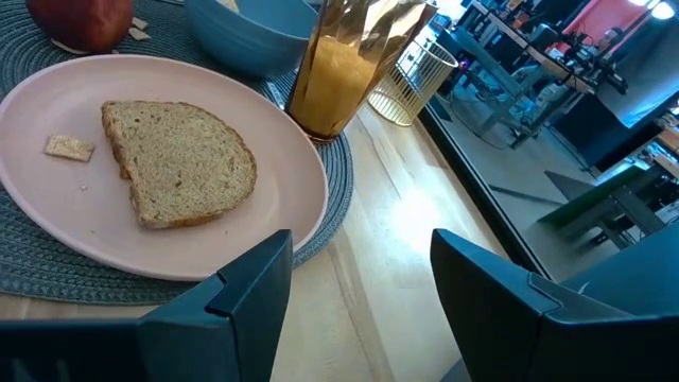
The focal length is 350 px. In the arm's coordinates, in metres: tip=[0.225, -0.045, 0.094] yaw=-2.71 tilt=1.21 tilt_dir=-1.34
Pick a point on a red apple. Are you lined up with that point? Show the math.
Red apple: at (88, 24)
Going straight down, the gripper lands at: (255, 365)
Offset right in the image ≈ -0.177 m
Offset up in the image ≈ 0.205 m
Image right, in the arm's axes = (cos(yaw), sin(yaw)) = (cos(-2.71), sin(-2.71)) = (-0.908, -0.418)
Image up, in the arm's axes = (-sin(yaw), cos(yaw)) = (0.418, -0.908)
Move = offset right × image right + offset up × image up = -0.177 × (-0.908, -0.418) + 0.205 × (0.418, -0.908) = (0.246, -0.112) m
New position = tip + move = (0.225, -0.045) + (0.246, -0.112) = (0.471, -0.157) m
Length of the move = √(0.246² + (-0.112)²) = 0.270 m
Lined up (within 0.02 m)? 0.270 ≥ 0.02, so no
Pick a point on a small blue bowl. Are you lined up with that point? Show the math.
Small blue bowl: at (256, 38)
Going straight down, the gripper lands at: (255, 365)
Offset right in the image ≈ -0.064 m
Offset up in the image ≈ 0.258 m
Image right, in the arm's axes = (cos(yaw), sin(yaw)) = (cos(-2.71), sin(-2.71)) = (-0.908, -0.418)
Image up, in the arm's axes = (-sin(yaw), cos(yaw)) = (0.418, -0.908)
Move = offset right × image right + offset up × image up = -0.064 × (-0.908, -0.418) + 0.258 × (0.418, -0.908) = (0.166, -0.208) m
New position = tip + move = (0.225, -0.045) + (0.166, -0.208) = (0.391, -0.253) m
Length of the move = √(0.166² + (-0.208)²) = 0.266 m
Lined up (within 0.02 m)? 0.266 ≥ 0.02, so no
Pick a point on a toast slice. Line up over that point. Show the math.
Toast slice: at (185, 158)
Going straight down, the gripper lands at: (255, 365)
Offset right in the image ≈ -0.075 m
Offset up in the image ≈ 0.117 m
Image right, in the arm's axes = (cos(yaw), sin(yaw)) = (cos(-2.71), sin(-2.71)) = (-0.908, -0.418)
Image up, in the arm's axes = (-sin(yaw), cos(yaw)) = (0.418, -0.908)
Move = offset right × image right + offset up × image up = -0.075 × (-0.908, -0.418) + 0.117 × (0.418, -0.908) = (0.117, -0.075) m
New position = tip + move = (0.225, -0.045) + (0.117, -0.075) = (0.342, -0.120) m
Length of the move = √(0.117² + (-0.075)²) = 0.139 m
Lined up already (within 0.02 m)? 0.139 ≥ 0.02, so no
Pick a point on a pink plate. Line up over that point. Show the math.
Pink plate: at (71, 194)
Going straight down, the gripper lands at: (255, 365)
Offset right in the image ≈ -0.117 m
Offset up in the image ≈ 0.062 m
Image right, in the arm's axes = (cos(yaw), sin(yaw)) = (cos(-2.71), sin(-2.71)) = (-0.908, -0.418)
Image up, in the arm's axes = (-sin(yaw), cos(yaw)) = (0.418, -0.908)
Move = offset right × image right + offset up × image up = -0.117 × (-0.908, -0.418) + 0.062 × (0.418, -0.908) = (0.132, -0.007) m
New position = tip + move = (0.225, -0.045) + (0.132, -0.007) = (0.357, -0.052) m
Length of the move = √(0.132² + (-0.007)²) = 0.132 m
Lined up already (within 0.02 m)? 0.132 ≥ 0.02, so no
